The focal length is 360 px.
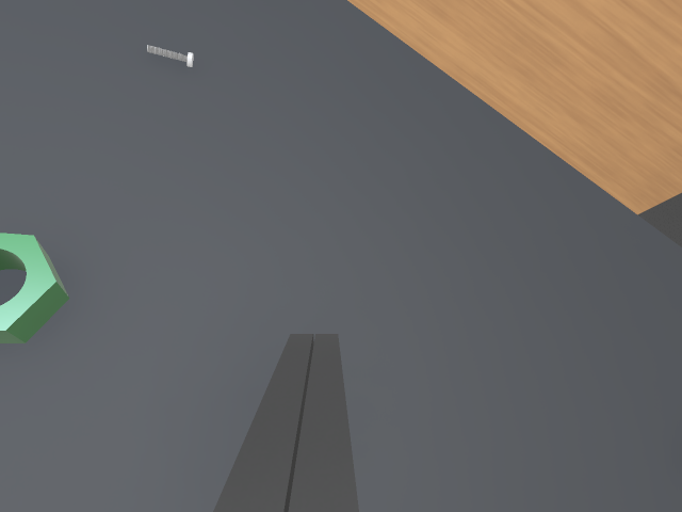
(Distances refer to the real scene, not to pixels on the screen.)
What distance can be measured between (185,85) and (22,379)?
4.80 inches

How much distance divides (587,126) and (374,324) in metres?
0.492

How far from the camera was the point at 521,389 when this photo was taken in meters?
0.150

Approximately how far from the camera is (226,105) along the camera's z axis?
0.518ft

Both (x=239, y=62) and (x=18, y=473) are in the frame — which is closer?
(x=18, y=473)

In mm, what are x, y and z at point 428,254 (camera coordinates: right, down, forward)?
(40, -1, 164)

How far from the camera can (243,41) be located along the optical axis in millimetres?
180

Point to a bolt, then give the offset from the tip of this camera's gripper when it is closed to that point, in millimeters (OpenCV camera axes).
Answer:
(172,54), offset (-64, -113, 45)

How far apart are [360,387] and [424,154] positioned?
0.127m

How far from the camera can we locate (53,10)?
146 mm

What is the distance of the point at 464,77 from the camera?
49.1 cm

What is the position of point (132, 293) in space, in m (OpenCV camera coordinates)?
(-0.064, 0.012, 0.112)

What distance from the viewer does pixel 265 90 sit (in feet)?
0.560

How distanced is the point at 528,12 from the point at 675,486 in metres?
0.460

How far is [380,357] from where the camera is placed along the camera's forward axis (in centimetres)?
13.3

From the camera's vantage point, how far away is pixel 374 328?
137 mm

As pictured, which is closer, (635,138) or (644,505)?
(644,505)

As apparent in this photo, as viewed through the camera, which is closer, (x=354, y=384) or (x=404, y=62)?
(x=354, y=384)
